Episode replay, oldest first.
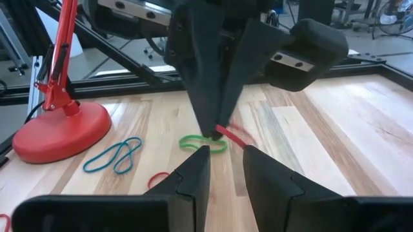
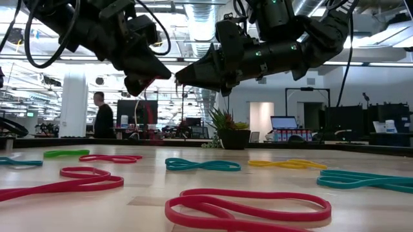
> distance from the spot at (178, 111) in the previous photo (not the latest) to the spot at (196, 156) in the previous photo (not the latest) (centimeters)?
32.4 centimeters
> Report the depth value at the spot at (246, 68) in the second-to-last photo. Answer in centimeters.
13.1 centimeters
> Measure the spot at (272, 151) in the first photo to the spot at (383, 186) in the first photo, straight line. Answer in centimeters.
12.7 centimeters
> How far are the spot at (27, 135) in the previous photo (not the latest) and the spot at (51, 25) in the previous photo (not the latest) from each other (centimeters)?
22.7 centimeters
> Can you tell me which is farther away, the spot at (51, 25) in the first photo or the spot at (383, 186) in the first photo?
the spot at (51, 25) in the first photo
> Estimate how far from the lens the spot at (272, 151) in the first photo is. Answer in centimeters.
29.5 centimeters
